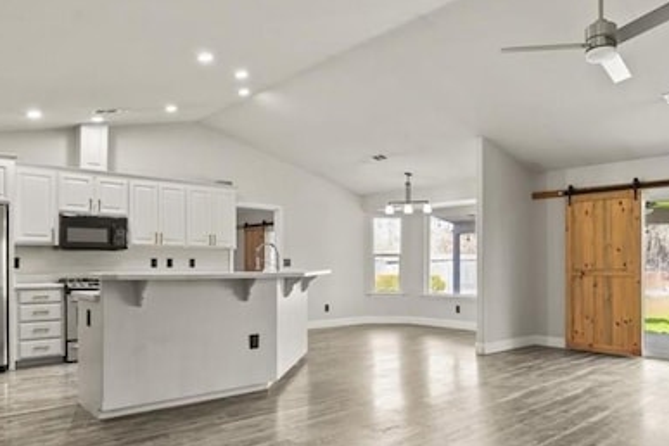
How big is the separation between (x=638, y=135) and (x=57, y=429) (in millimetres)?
6101

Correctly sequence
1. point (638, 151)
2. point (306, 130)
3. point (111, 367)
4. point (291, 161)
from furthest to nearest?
point (291, 161) > point (306, 130) > point (638, 151) > point (111, 367)

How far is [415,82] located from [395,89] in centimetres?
33

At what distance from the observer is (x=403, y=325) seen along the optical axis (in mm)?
9715

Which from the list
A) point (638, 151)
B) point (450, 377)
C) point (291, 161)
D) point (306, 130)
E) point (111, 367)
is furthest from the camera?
point (291, 161)

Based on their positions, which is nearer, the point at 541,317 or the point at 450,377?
the point at 450,377

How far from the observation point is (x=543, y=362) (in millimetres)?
5941

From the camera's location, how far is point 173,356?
4362mm

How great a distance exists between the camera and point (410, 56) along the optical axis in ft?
17.8

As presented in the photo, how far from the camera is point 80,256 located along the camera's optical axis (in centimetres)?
736

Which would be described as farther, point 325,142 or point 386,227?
point 386,227

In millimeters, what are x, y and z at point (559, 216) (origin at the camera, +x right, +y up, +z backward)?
(3092, 85, -7195)

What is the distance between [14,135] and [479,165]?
5655 mm

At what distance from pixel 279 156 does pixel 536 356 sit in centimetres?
527

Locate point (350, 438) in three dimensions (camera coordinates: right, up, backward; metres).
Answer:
(0.11, -1.39, -3.43)

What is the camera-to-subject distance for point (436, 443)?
3259 mm

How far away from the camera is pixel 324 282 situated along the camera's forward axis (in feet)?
32.3

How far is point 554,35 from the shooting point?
4390 millimetres

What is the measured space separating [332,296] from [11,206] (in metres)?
5.16

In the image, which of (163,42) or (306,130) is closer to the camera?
(163,42)

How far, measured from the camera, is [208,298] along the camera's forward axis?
4.57m

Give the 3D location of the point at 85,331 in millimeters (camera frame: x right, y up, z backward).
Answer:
(-1925, -864, -4518)

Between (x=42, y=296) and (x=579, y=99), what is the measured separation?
620 cm
